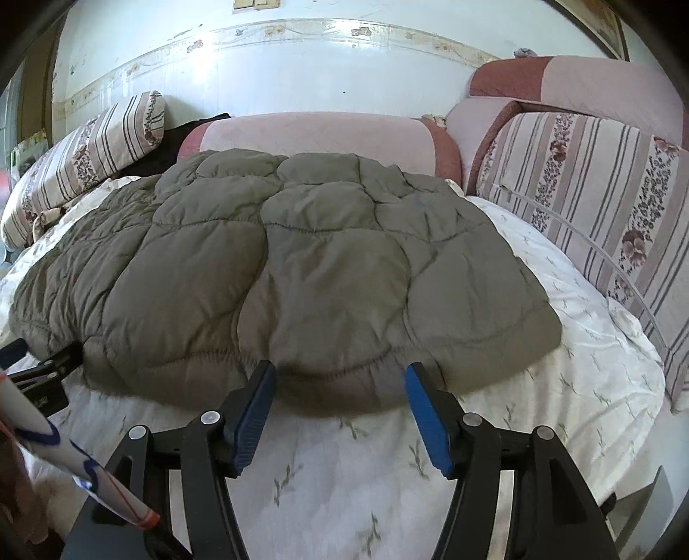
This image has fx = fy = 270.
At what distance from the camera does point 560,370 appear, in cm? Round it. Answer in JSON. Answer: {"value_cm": 17}
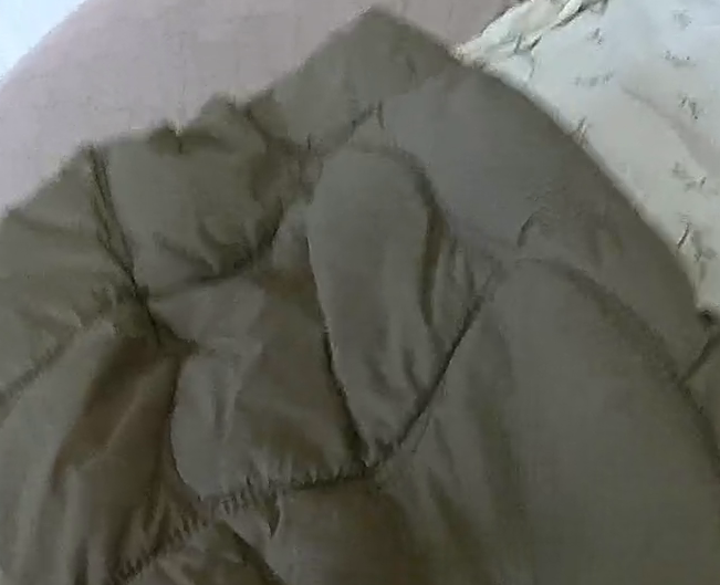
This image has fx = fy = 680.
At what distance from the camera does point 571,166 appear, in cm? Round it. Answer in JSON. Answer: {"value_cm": 16}
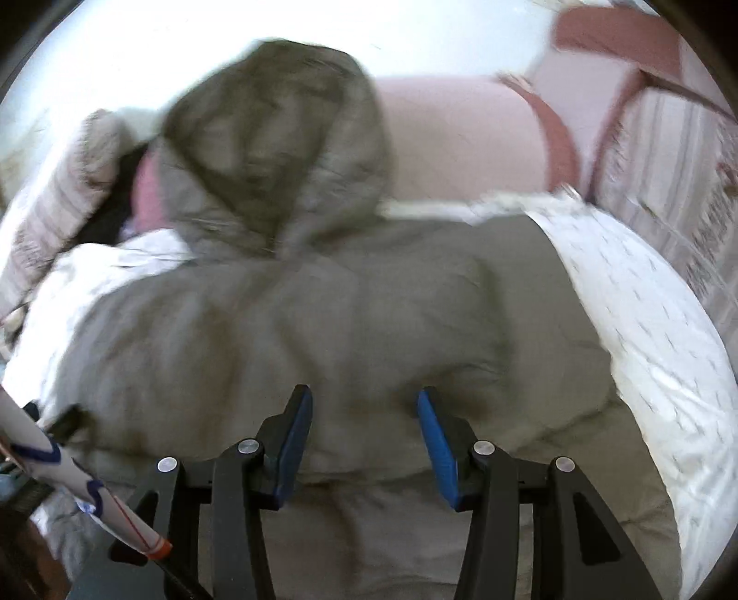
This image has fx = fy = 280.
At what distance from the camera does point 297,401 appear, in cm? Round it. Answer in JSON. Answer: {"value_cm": 10}
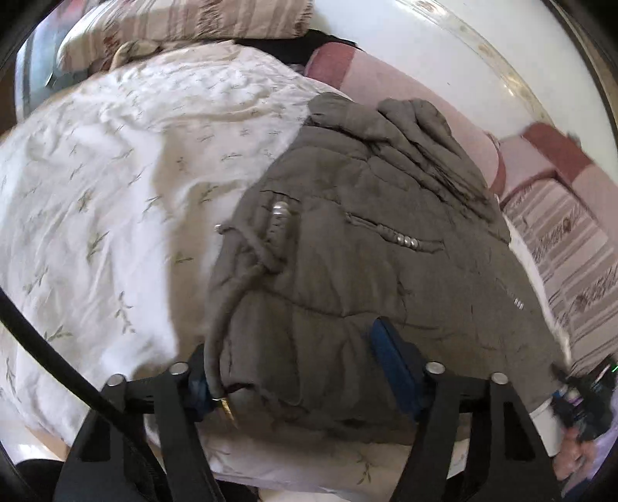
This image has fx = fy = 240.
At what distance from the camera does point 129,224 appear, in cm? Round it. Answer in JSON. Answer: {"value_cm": 12}
